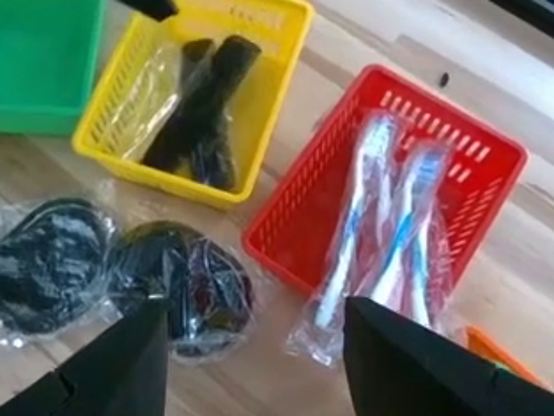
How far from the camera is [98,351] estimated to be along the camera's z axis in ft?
0.256

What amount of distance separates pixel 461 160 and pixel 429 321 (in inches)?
5.32

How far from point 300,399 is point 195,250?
112 mm

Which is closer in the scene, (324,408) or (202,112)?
(324,408)

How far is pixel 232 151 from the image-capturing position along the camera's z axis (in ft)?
1.292

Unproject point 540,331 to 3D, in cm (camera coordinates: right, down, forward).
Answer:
(16.6, 7.9, 38.3)

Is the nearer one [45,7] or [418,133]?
[418,133]

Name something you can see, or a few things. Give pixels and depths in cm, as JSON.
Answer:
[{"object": "red basket", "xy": [383, 184], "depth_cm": 35.4}]

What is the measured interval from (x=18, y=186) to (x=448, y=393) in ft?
1.224

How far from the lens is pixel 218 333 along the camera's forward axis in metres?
0.343

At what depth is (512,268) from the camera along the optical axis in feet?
1.303

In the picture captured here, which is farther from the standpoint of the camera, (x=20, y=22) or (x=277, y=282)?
(x=20, y=22)

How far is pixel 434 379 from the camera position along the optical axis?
7.4 cm

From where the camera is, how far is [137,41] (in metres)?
0.381

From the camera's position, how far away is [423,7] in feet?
1.538

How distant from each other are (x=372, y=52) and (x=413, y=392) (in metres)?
0.401

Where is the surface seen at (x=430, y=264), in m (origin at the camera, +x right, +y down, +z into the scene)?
(0.084, 0.031, 0.329)

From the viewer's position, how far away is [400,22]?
462mm
